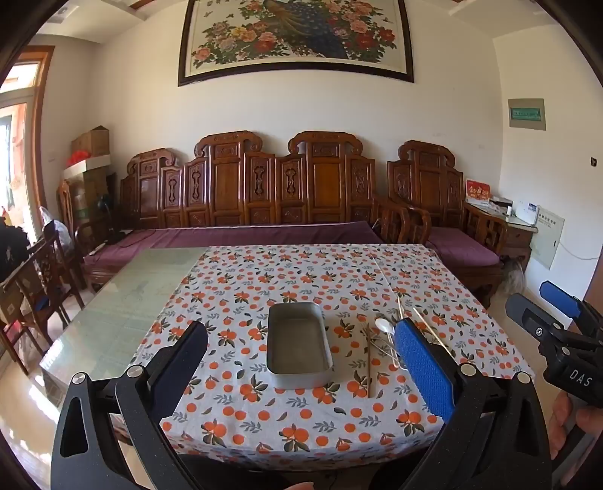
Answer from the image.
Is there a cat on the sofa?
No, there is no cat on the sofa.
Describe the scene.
A table partly covered by a floral cloth stands in a bright room, with a rectangular grey container and some utensils on it. Behind it are carved wooden seats with purple cushions, and a large framed picture of flowers hangs on the wall. Black gripper parts, one with a blue pad, reach in from the bottom of the view.
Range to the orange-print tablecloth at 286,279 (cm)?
74.7 cm
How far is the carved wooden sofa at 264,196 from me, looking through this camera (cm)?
156.1 cm
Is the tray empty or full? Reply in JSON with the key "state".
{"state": "empty"}
